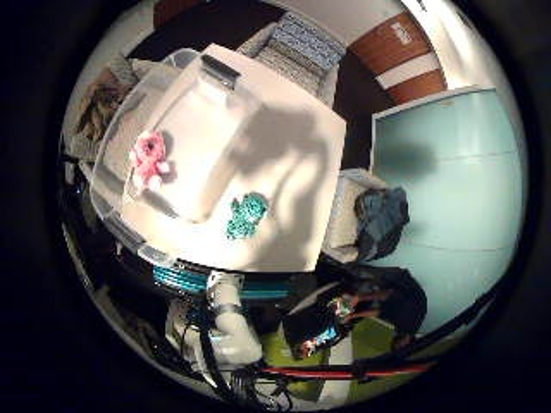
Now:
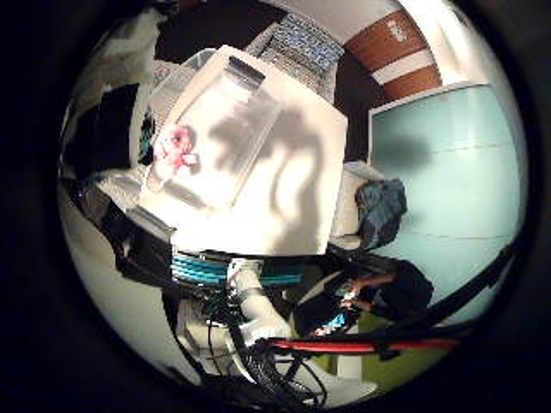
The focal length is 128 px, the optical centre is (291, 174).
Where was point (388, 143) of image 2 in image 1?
[391, 150]
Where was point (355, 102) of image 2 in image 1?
[357, 106]
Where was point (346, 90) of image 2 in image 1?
[348, 93]
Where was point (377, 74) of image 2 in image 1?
[382, 78]
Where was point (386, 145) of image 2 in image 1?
[389, 151]
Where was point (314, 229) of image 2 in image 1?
[303, 244]
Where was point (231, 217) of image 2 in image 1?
[208, 230]
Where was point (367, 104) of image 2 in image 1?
[370, 108]
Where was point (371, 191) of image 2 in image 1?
[371, 201]
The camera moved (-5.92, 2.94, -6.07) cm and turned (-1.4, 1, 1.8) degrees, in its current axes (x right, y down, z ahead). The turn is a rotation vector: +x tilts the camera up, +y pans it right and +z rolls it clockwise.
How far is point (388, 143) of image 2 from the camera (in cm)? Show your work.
Match in image 1: (391, 150)
Lens distortion: too large to triangulate
Estimated depth: about 201.6 cm
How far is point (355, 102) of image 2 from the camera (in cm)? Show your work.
Match in image 1: (357, 106)
Lens distortion: too large to triangulate
Estimated depth: about 230.1 cm
